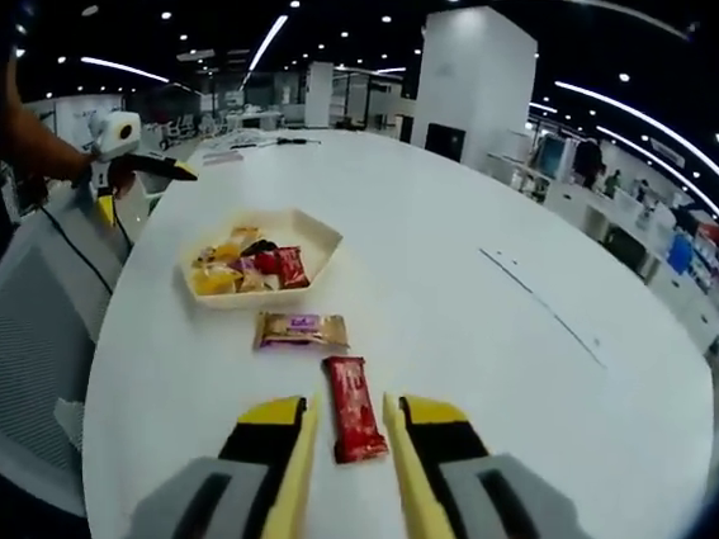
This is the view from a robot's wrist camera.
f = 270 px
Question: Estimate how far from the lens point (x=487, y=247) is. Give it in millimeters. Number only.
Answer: 448

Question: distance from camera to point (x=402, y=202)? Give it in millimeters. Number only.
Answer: 577

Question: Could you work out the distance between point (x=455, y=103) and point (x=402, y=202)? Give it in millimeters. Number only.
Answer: 2704

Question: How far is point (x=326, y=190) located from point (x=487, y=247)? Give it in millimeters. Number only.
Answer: 366

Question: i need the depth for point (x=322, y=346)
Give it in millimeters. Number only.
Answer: 237

